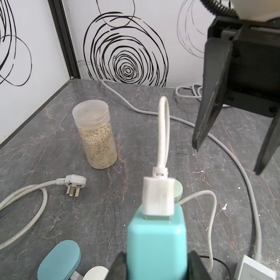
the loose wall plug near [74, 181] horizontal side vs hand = left
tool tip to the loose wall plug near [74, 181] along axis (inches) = 9.2
